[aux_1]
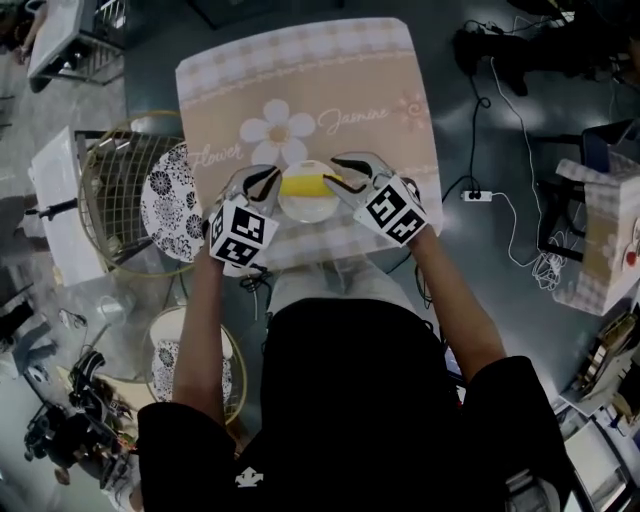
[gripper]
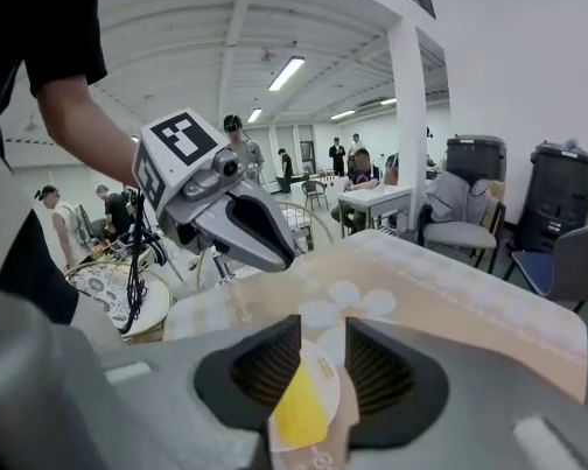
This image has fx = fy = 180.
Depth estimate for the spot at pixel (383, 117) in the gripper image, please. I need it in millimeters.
4319 mm
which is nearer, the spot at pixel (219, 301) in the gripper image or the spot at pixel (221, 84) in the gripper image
The spot at pixel (219, 301) in the gripper image
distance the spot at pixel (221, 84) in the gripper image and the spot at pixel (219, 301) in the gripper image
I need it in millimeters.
3615 mm
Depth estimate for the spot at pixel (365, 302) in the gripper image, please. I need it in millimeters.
293 mm
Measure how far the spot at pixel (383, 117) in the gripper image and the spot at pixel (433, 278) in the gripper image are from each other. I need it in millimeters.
6001 mm
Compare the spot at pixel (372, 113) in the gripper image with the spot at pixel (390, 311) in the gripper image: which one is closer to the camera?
The spot at pixel (390, 311) in the gripper image
